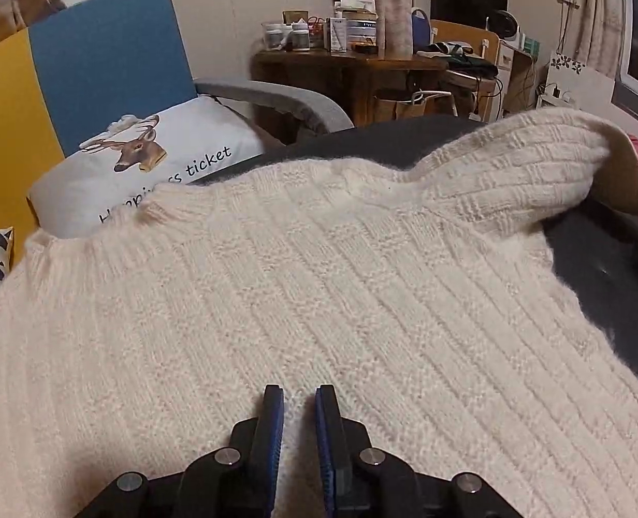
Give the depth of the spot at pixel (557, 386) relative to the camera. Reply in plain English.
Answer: It's roughly 0.112 metres from the lens.
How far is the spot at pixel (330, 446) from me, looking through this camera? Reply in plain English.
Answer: The spot at pixel (330, 446) sits about 0.077 metres away.
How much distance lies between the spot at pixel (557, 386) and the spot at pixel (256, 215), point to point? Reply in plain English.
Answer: Around 0.192 metres, point to point.
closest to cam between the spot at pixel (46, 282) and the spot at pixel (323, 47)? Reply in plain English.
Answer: The spot at pixel (46, 282) is the nearer one.
